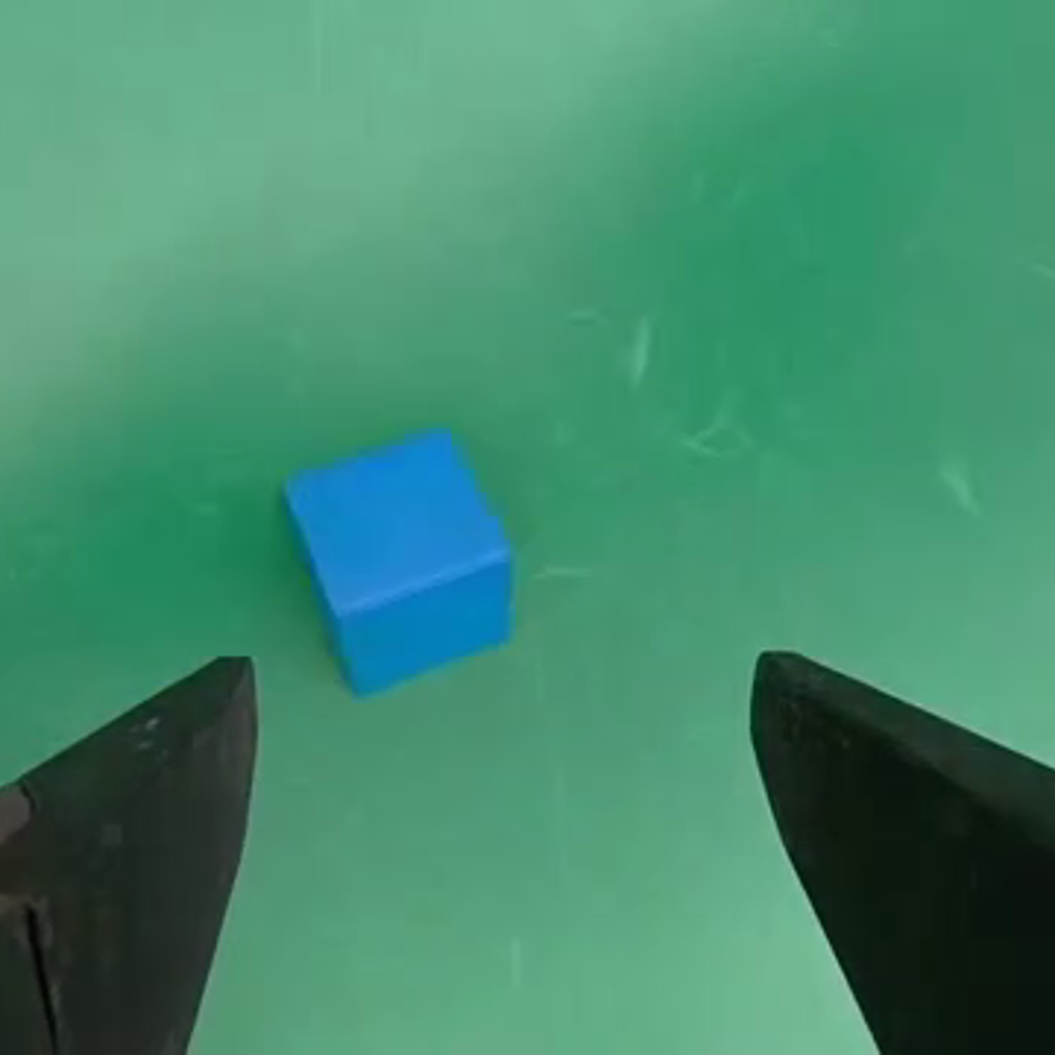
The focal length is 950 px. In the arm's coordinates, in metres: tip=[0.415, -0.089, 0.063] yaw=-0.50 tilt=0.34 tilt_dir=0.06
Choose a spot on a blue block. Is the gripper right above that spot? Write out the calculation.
Blue block: pixel (400, 531)
Where the gripper would land: (403, 618)
Error right in the picture ≈ 0.001 m
Error up in the picture ≈ 0.012 m
Picture right, in the arm's axes = (cos(yaw), sin(yaw)) = (cos(-0.50), sin(-0.50)) = (0.878, -0.479)
Picture up, in the arm's axes = (-sin(yaw), cos(yaw)) = (0.479, 0.878)
Move = error right × picture right + error up × picture up = 0.001 × (0.878, -0.479) + 0.012 × (0.479, 0.878) = (0.007, 0.010) m
New position = tip + move = (0.415, -0.089) + (0.007, 0.010) = (0.422, -0.079) m
Distance to move = √(0.007² + 0.010²) = 0.012 m
Lined up (within 0.02 m)? 0.012 < 0.02, so yes
